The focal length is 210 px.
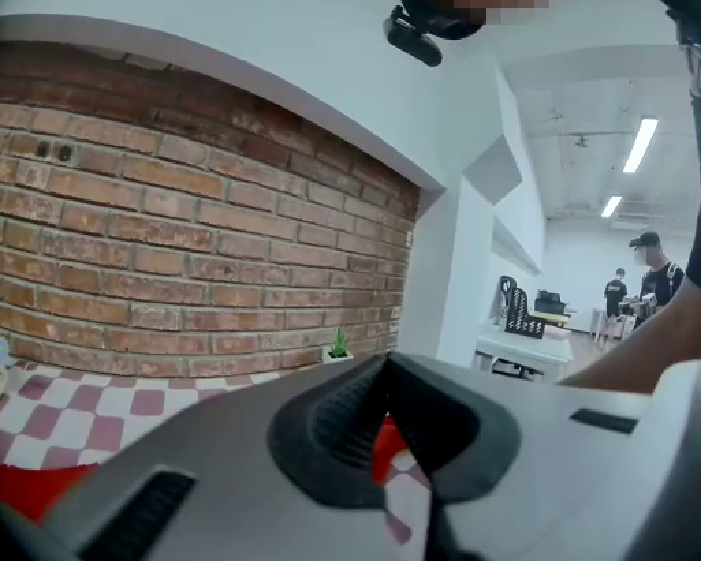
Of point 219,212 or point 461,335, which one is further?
point 461,335

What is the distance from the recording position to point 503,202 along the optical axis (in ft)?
3.505

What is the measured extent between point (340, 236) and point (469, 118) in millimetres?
704

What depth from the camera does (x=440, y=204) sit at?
2.320ft

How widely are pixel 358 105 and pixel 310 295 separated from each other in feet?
1.702

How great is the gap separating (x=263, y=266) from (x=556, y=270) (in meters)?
5.868

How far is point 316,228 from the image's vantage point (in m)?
0.563

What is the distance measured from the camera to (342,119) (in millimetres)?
408

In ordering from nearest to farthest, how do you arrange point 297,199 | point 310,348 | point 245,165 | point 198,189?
point 198,189 → point 245,165 → point 297,199 → point 310,348

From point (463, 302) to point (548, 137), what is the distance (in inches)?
113.70

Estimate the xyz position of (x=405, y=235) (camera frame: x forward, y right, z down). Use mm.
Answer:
(782, 216, -179)

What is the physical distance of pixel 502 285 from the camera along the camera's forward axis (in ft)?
5.766

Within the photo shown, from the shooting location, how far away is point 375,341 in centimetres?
78.0

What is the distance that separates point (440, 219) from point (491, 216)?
15.35 inches

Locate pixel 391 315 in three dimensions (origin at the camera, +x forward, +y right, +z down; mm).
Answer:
(810, 161, 144)

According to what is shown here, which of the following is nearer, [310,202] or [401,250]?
[310,202]

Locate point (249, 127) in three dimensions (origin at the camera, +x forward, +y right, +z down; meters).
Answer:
(0.398, -0.255, -0.352)

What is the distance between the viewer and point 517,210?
1.366 m

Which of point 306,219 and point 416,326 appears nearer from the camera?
point 306,219

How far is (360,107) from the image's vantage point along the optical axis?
0.403 m

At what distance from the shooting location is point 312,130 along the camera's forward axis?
0.485 m

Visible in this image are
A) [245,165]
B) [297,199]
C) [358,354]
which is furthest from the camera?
[358,354]

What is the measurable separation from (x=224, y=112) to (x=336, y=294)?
567 mm
